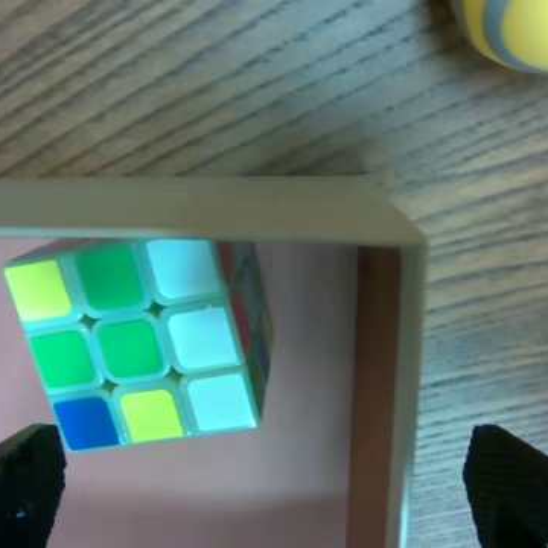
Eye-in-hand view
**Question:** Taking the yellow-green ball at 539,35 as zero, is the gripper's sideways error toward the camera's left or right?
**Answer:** Left

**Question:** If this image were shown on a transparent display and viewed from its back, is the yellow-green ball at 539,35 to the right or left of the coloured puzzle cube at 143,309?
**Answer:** Left

